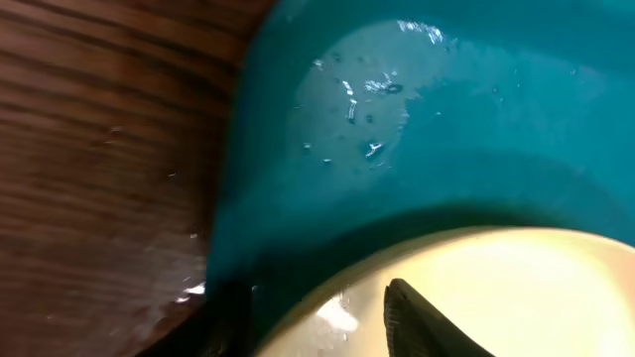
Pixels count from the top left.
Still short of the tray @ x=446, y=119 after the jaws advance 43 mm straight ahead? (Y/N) N.
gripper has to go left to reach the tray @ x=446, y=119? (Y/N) N.
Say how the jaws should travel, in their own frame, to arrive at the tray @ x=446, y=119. 40 mm right; 46 mm up; 25 mm forward.
